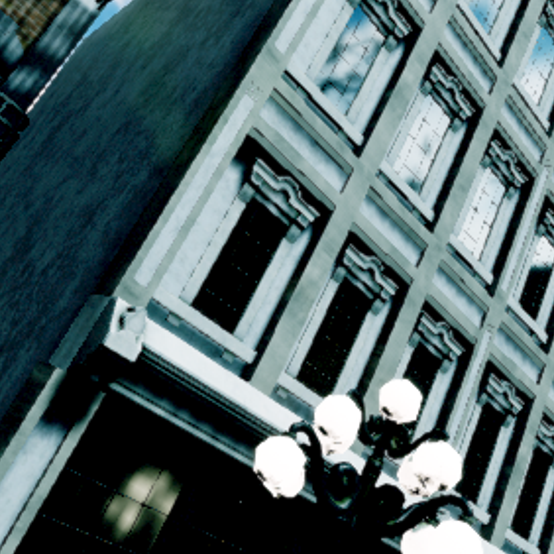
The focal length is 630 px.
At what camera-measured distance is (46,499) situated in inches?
216

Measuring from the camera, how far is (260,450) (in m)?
3.04

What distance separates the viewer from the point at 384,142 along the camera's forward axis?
7.77 metres

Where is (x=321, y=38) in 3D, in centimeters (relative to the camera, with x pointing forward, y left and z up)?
(739, -53, 286)

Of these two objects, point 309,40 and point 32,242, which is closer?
point 309,40

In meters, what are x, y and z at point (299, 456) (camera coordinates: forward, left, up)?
(3.05, -0.11, -0.85)

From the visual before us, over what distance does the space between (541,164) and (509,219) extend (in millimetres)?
1094

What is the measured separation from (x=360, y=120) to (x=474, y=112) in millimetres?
2370

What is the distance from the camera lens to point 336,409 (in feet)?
10.6

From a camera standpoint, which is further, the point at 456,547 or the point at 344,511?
the point at 344,511

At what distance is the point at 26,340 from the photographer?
686 cm

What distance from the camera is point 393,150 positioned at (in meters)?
8.12

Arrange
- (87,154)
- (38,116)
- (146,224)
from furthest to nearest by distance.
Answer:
1. (38,116)
2. (87,154)
3. (146,224)

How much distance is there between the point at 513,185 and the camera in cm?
969

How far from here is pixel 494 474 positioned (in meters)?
9.56

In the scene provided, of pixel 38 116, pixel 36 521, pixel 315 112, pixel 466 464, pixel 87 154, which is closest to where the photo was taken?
pixel 36 521

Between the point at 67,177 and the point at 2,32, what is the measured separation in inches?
163

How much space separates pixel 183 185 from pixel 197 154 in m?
0.37

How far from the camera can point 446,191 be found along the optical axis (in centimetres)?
864

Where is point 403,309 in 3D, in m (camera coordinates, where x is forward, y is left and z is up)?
(8.02, -1.61, -0.39)

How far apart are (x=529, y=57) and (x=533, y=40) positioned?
13.5 inches

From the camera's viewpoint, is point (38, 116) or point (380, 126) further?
point (38, 116)

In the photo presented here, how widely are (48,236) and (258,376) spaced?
4012 mm
